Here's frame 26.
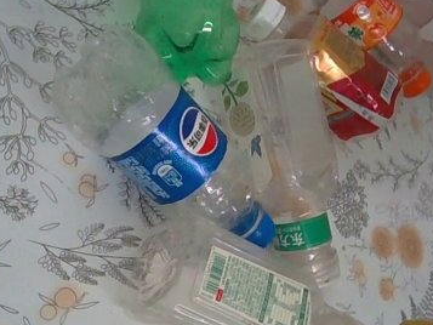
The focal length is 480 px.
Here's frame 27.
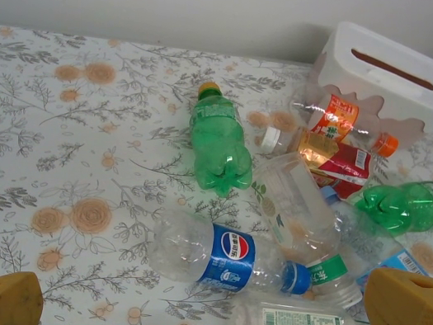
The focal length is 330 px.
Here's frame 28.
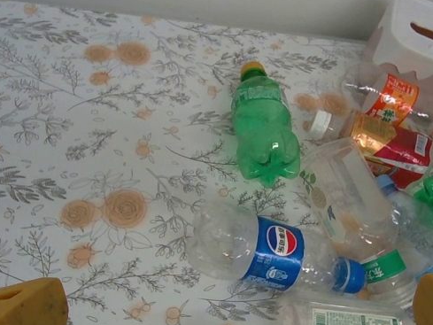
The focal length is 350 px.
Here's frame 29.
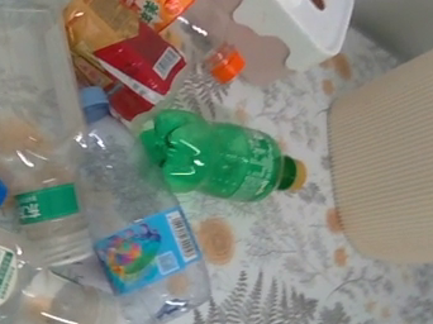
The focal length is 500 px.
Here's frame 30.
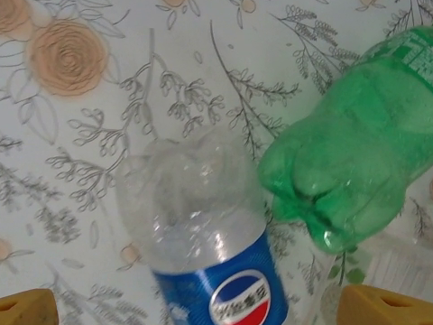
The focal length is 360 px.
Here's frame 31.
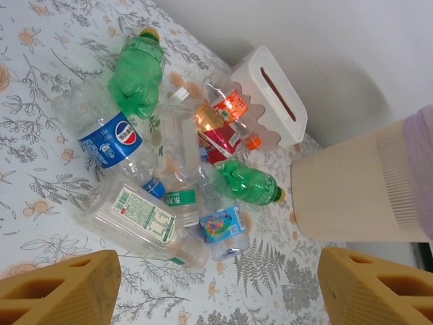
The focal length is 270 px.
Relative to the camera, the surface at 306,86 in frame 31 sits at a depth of 28in.
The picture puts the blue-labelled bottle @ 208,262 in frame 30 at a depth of 5in.
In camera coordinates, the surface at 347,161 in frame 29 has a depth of 22in.
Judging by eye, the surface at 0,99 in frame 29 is 11in from the camera.
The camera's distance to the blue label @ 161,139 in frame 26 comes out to 9in.
